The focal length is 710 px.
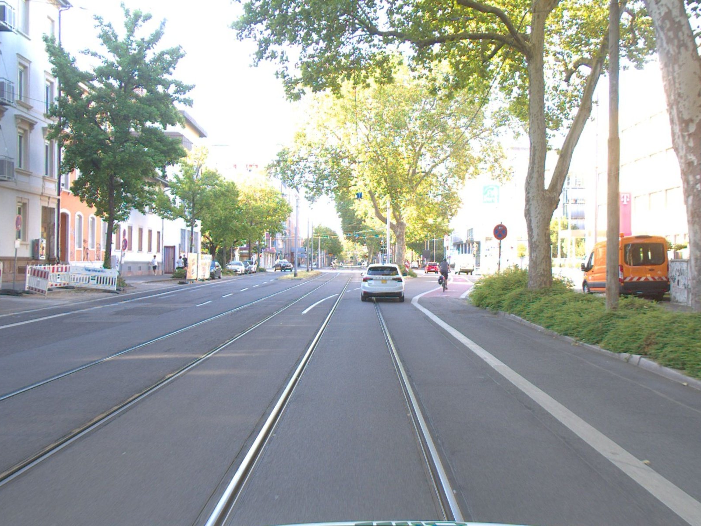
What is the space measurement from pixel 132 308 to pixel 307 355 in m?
13.1

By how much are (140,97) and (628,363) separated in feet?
99.4

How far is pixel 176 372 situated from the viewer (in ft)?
31.8

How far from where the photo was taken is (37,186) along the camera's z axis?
38.2m

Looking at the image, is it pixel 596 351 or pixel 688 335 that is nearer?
pixel 688 335

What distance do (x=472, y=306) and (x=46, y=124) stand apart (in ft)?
87.5

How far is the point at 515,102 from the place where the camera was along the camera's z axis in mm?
29644

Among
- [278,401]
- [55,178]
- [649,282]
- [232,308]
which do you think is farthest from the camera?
[55,178]

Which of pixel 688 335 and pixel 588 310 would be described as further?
pixel 588 310

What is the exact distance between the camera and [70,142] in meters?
36.5

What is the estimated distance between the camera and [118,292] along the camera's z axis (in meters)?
33.4

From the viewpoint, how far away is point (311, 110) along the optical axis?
7059 cm

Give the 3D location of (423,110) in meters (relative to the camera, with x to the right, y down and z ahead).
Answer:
(6.42, -12.74, 61.92)

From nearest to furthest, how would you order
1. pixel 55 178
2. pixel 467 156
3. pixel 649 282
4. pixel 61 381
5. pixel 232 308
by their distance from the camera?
1. pixel 61 381
2. pixel 232 308
3. pixel 649 282
4. pixel 55 178
5. pixel 467 156

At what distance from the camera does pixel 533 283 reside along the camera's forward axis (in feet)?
68.2

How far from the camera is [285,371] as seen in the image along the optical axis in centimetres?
988

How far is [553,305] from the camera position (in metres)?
17.7

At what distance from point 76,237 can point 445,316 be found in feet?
101

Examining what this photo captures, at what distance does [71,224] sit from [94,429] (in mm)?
39320

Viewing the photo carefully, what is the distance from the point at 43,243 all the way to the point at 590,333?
32.1m

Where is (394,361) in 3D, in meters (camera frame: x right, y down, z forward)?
(0.67, 1.44, 10.82)

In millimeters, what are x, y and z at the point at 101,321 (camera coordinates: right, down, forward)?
(-6331, 1405, 18214)

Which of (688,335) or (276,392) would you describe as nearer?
(276,392)
